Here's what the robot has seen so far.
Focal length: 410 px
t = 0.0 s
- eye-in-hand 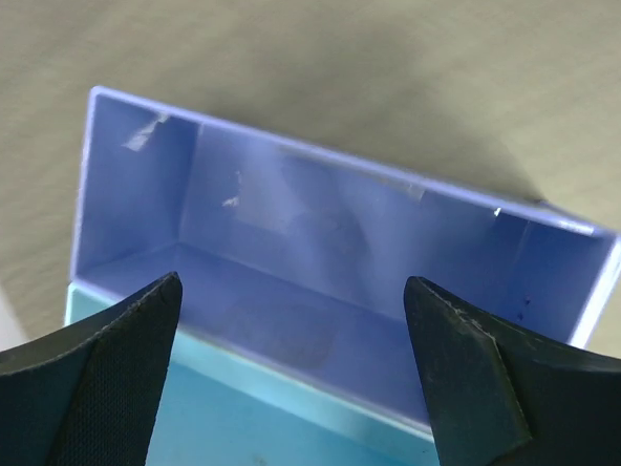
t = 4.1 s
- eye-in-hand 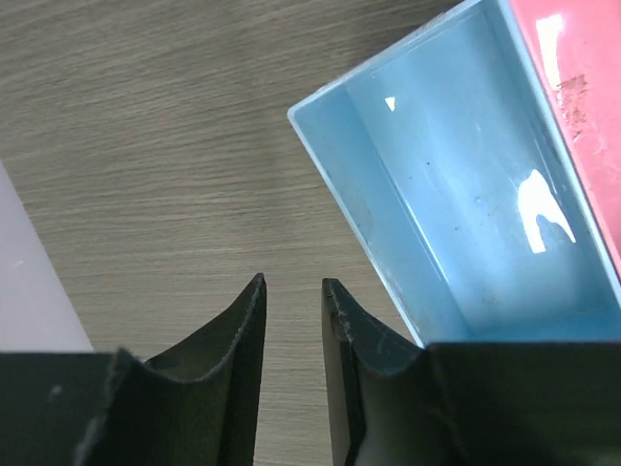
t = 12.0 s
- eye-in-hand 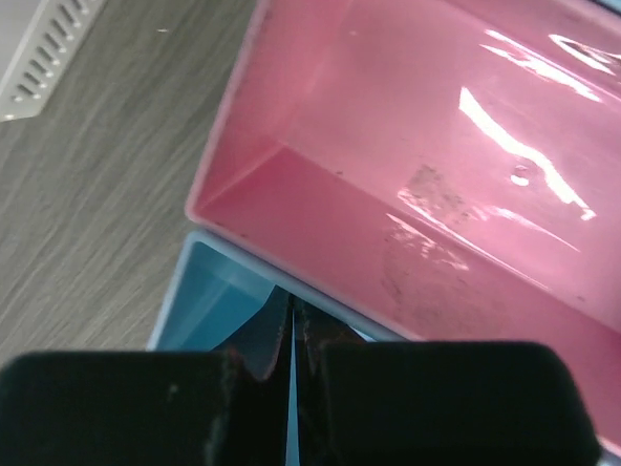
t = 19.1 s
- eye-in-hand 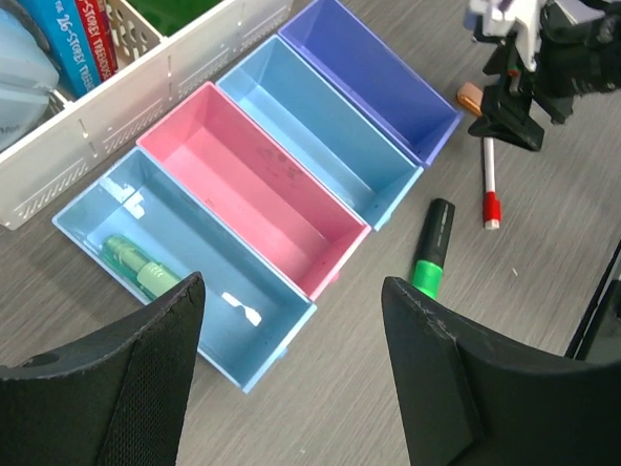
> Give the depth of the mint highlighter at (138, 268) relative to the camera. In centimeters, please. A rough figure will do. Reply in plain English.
The distance from the camera to the mint highlighter at (138, 268) is 32 cm.
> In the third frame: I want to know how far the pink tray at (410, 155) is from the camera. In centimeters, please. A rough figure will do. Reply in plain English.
The pink tray at (410, 155) lies at roughly 15 cm from the camera.
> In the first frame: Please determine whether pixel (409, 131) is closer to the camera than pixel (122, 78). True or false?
True.
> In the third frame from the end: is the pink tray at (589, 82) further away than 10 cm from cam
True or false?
True.
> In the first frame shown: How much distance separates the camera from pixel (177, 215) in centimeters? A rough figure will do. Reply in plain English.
Pixel (177, 215) lies at roughly 22 cm from the camera.
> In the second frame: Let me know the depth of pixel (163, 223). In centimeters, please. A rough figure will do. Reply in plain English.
Seen from the camera, pixel (163, 223) lies at a depth of 27 cm.
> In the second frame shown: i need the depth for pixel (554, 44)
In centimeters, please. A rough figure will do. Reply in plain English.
The distance from the camera to pixel (554, 44) is 17 cm.
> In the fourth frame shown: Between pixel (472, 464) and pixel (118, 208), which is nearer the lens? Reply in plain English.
In the depth comparison of pixel (118, 208) and pixel (472, 464), the closer one is pixel (472, 464).
